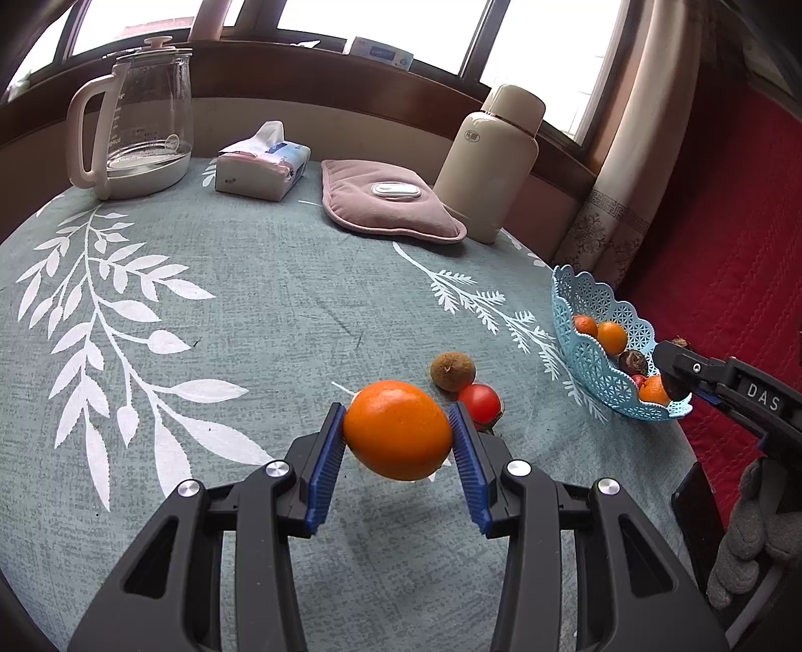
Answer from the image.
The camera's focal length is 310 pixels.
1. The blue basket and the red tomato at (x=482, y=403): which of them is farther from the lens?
the blue basket
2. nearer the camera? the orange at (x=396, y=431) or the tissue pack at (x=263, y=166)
the orange
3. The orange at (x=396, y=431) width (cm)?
~3.9 centimeters
